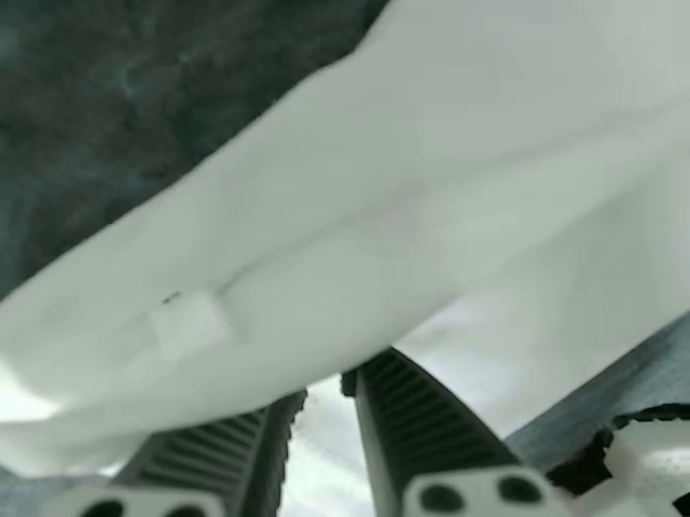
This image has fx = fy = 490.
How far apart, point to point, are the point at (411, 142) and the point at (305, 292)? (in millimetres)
50 millimetres
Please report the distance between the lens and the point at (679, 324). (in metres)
0.172 metres
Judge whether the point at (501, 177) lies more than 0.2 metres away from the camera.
no
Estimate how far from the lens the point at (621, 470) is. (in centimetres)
21.5 centimetres
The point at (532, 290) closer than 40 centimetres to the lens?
yes
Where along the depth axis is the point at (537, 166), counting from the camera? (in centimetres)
13.9 centimetres
